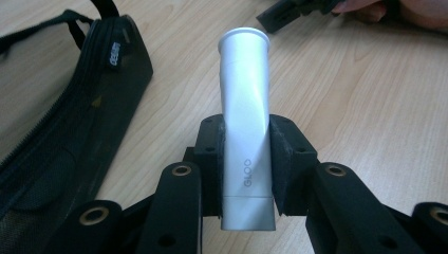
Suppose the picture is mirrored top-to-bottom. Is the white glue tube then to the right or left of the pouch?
right

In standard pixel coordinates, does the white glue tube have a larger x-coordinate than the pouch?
yes

